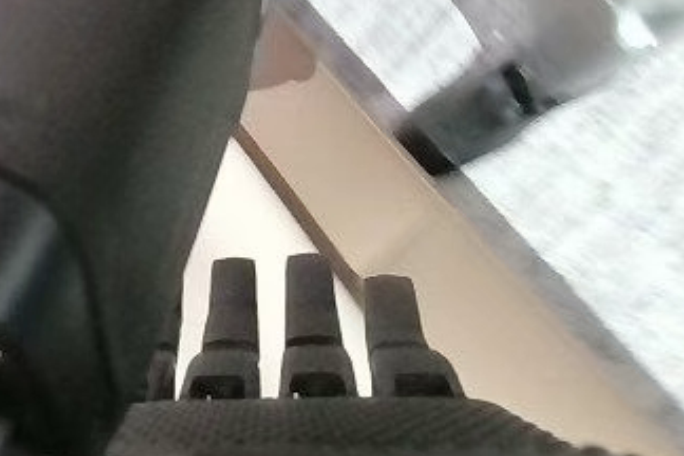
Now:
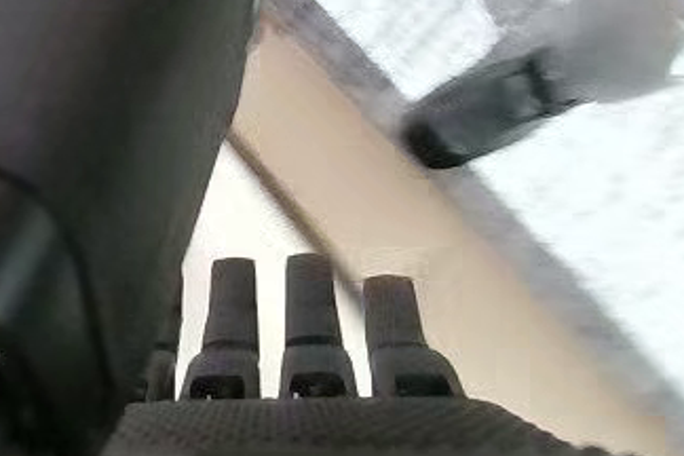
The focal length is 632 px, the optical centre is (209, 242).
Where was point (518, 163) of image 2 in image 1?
[508, 169]
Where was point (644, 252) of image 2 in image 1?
[635, 262]
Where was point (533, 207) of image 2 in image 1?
[524, 213]
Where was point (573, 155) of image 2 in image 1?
[561, 163]
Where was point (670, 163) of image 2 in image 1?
[659, 172]
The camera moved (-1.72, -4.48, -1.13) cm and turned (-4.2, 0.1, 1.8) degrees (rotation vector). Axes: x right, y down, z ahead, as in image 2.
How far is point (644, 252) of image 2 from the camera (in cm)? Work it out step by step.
Match in image 1: (635, 262)
Lens distortion: too large to triangulate
Depth by eye ≈ 58.5 cm
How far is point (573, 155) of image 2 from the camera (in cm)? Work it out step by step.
Match in image 1: (561, 163)
Lens distortion: small
With the camera's turn undone = (561, 163) rotated by (4.2, -0.1, -1.8) degrees = (561, 104)
Parallax in y = 104 - 155 = -51 px
Pixels from centre = 104 - 242 = -138 px
Depth = (focal length · move down - pixels from centre · move ahead) / parallax = (632 · (-4.48) - (-138) · (-1.13)) / (-51) = (-2831.36 - 155.94) / (-51) = -2987.3 / (-51) = 58.6 cm
